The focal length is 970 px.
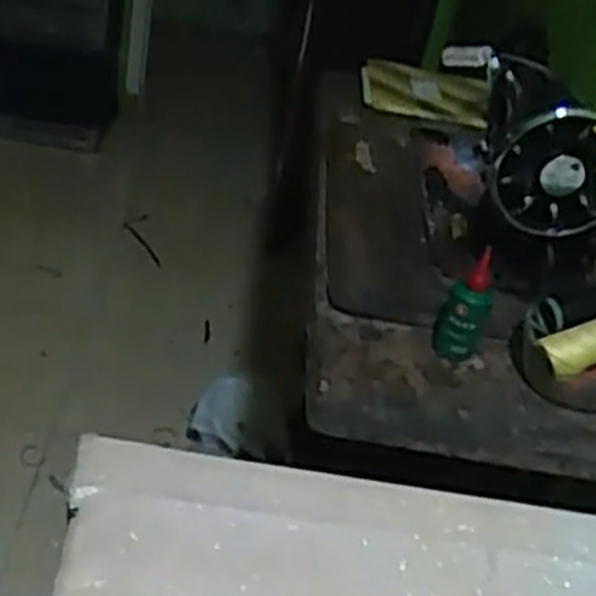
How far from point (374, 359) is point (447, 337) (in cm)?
7.4

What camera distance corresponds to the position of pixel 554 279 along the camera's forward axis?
105.7 cm

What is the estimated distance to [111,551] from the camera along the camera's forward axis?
2.280 feet

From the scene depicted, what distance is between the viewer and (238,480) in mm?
761

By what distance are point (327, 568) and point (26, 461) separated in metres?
1.158

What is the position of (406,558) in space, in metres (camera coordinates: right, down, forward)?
(0.080, 0.196, 0.735)

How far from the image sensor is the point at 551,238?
3.250ft

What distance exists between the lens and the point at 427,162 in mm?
1222

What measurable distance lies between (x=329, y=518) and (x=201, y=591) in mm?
122

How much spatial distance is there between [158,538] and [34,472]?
3.561 feet

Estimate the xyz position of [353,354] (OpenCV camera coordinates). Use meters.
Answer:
(0.053, 0.056, 0.950)

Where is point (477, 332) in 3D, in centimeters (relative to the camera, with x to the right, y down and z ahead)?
(17.7, 3.4, 98.1)

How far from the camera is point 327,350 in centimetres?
96.1

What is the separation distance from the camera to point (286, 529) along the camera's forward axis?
738mm

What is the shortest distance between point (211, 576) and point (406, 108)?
0.836 meters

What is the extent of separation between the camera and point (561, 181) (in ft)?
3.145

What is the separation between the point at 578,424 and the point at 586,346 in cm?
7.3

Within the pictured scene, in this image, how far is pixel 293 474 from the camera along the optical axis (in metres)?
0.787
